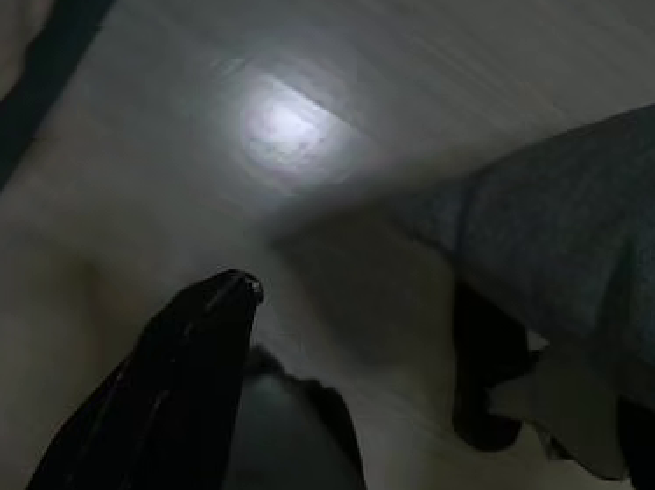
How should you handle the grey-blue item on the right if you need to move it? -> Approach slowly and grip it gently, since it's dim and hard to see what it is.
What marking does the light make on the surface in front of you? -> A bright, whitish glare spot
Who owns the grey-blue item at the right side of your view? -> Can't tell from the photo
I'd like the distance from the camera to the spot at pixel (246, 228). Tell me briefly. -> The estimated depth of the spot at pixel (246, 228) from the camera is 24.8in.
